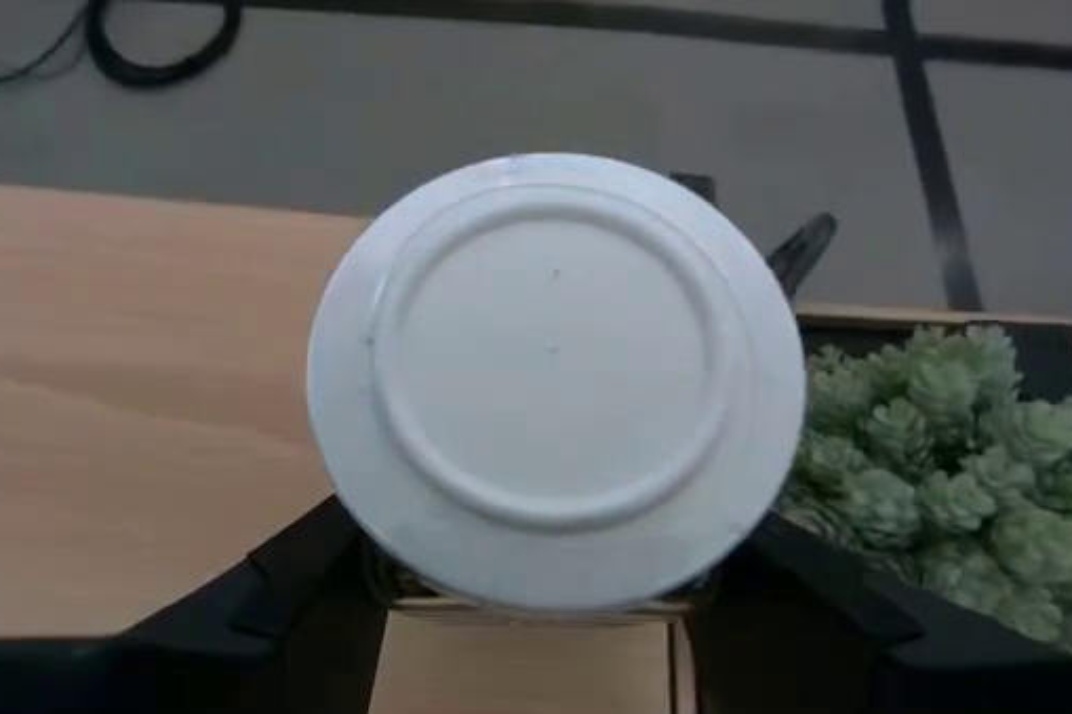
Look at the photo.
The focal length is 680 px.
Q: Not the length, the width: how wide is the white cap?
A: Maybe 4.6 centimeters.
